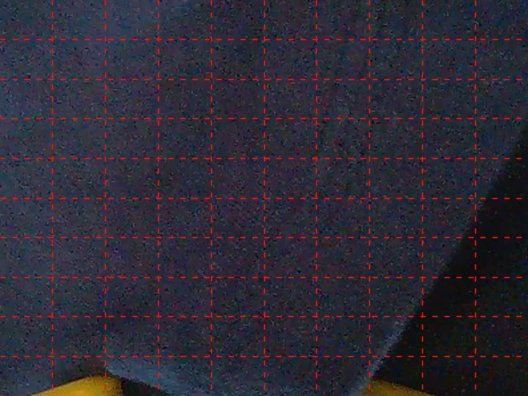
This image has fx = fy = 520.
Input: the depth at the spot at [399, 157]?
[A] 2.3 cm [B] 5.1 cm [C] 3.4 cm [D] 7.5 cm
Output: D
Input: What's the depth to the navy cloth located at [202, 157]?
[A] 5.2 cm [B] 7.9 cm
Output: B
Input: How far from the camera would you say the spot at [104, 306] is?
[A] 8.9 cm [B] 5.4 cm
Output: A
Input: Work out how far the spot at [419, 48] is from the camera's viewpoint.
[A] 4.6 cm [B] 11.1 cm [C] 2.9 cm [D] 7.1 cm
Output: D
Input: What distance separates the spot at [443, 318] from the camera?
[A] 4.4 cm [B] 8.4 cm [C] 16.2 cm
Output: B
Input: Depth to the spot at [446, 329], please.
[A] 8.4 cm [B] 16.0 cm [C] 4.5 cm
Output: A
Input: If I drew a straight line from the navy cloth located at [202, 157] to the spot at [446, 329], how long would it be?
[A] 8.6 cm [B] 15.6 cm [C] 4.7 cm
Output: C
